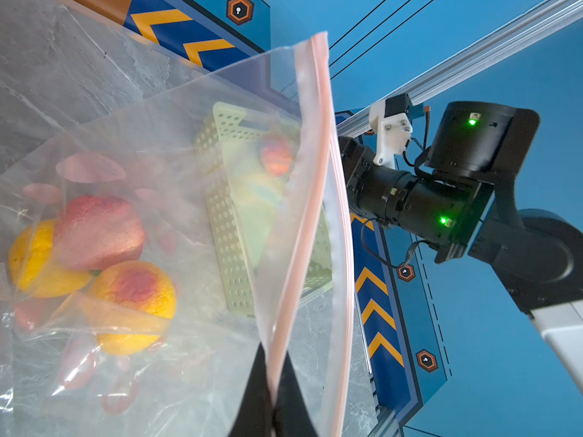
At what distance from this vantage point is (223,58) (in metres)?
0.462

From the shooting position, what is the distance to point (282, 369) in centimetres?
7.8

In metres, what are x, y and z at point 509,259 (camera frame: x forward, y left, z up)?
(0.207, -0.171, -0.030)

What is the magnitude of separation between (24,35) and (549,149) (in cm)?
83.9

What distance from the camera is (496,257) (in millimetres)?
212

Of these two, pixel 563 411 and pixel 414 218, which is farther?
pixel 563 411

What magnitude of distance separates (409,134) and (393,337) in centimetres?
53.9

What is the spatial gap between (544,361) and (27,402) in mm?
769

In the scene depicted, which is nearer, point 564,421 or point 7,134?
point 7,134

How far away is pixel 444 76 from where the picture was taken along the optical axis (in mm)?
597

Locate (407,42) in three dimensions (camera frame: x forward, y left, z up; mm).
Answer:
(522, -238, 342)

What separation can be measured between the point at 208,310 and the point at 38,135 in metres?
0.278

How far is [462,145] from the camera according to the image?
0.736ft

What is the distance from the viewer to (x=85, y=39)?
0.986ft

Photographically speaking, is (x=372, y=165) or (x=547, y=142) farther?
(x=547, y=142)

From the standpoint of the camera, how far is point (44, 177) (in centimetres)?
24.1

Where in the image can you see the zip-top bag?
[197,152]

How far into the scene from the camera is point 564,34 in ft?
1.642
